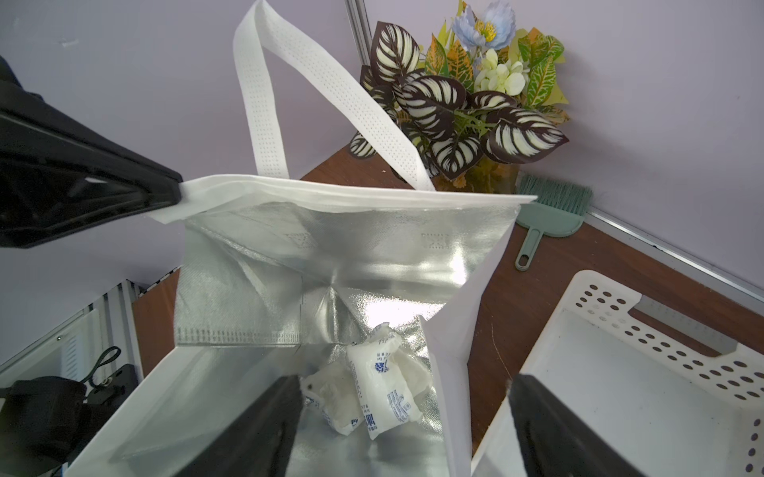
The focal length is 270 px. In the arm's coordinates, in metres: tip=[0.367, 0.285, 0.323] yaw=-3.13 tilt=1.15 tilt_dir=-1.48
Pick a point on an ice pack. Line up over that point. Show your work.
Ice pack: pixel (382, 392)
Going straight down, the gripper lands at: (439, 449)
Error right in the picture: about -0.055 m
Error up in the picture: about 0.046 m
Picture right, in the arm's axes = (cos(yaw), sin(yaw)) = (cos(-3.13), sin(-3.13)) = (-1.000, -0.012)
Picture up, in the arm's axes = (-sin(yaw), cos(yaw)) = (0.012, -1.000)
Move = error right * picture right + error up * picture up = -0.055 * (-1.000, -0.012) + 0.046 * (0.012, -1.000) = (0.056, -0.045) m
Target = tip + move = (0.367, 0.285) + (0.056, -0.045) = (0.423, 0.240) m
Distance to move = sqrt(0.056^2 + (-0.045)^2) = 0.072 m
Lined up before moving (within 0.02 m)? 0.072 >= 0.02, so no
